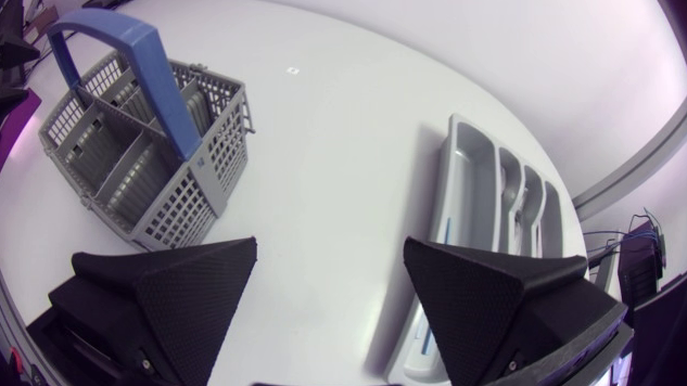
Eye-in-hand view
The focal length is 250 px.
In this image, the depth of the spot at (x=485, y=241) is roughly 10.6 in.
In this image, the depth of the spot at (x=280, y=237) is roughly 9.8 in.
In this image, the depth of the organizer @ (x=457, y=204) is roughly 12.9 in.
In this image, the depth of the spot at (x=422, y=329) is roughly 9.4 in.
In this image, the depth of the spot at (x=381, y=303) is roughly 9.7 in.
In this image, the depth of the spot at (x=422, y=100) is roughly 16.4 in.
